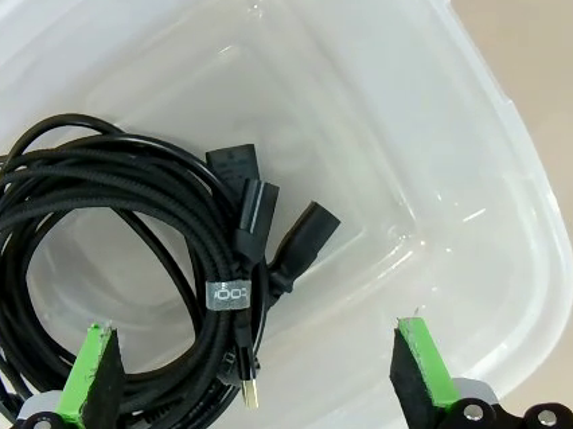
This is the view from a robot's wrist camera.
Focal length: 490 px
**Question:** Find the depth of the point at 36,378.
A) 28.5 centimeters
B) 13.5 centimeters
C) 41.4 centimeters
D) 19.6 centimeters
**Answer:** D)

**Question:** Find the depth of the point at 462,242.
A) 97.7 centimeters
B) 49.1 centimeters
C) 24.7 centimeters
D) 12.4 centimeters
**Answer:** C)

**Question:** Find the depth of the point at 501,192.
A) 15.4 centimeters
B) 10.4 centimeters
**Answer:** A)

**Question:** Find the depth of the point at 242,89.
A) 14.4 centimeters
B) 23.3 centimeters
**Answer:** B)

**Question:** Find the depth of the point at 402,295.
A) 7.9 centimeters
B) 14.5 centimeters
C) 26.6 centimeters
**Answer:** C)

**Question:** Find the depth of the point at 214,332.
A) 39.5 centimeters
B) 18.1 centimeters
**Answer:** B)

